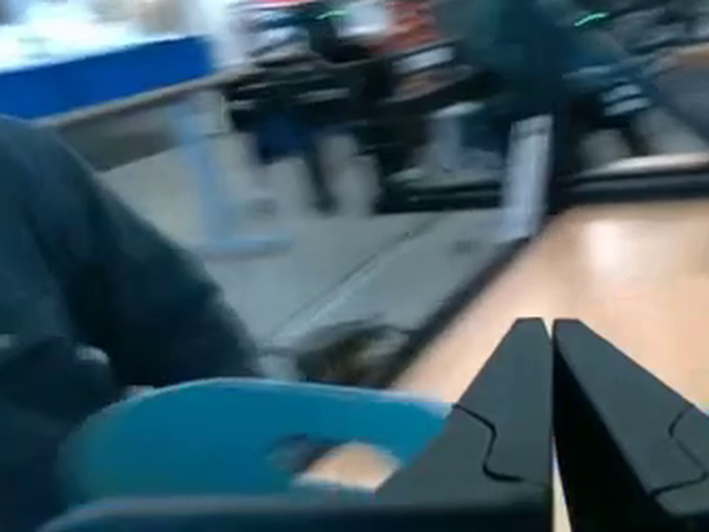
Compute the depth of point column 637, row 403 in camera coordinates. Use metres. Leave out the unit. 0.072
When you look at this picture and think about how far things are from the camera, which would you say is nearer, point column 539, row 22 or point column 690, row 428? point column 690, row 428
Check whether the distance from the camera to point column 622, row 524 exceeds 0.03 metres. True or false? true
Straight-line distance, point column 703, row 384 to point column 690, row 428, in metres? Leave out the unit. 0.374
